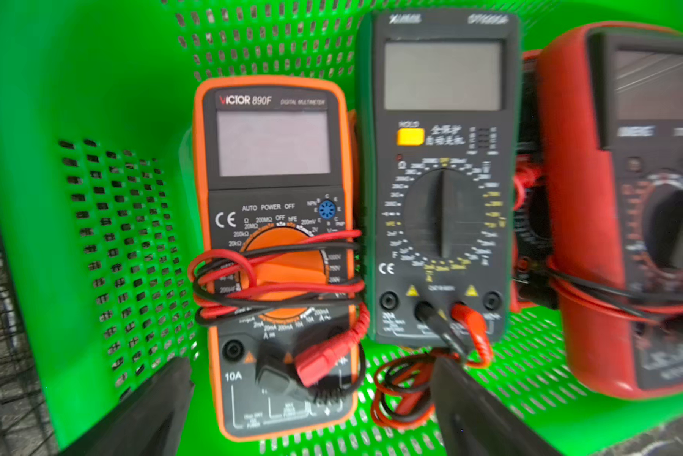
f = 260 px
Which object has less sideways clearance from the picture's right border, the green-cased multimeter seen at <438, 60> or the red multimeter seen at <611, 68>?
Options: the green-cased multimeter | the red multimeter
the red multimeter
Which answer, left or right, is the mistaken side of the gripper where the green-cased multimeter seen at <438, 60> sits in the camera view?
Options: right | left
left
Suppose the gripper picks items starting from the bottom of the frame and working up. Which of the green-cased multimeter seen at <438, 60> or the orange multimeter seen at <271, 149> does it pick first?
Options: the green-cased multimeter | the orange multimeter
the orange multimeter
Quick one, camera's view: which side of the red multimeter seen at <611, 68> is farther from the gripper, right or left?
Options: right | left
right
